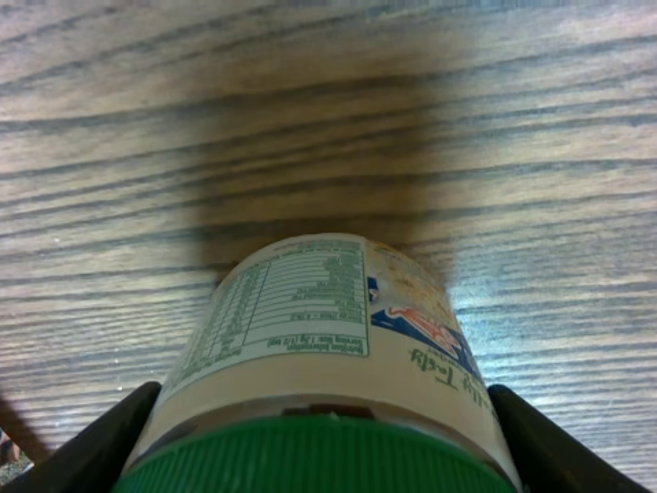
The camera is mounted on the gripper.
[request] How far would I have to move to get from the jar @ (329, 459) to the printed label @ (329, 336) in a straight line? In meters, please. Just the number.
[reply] 0.022
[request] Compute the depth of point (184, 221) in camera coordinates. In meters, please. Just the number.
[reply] 0.113
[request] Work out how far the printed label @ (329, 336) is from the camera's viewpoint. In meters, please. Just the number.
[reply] 0.072
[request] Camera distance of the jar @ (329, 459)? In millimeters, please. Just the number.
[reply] 54
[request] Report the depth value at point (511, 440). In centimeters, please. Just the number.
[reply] 8.2
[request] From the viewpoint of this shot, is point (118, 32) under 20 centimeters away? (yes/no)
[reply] Yes
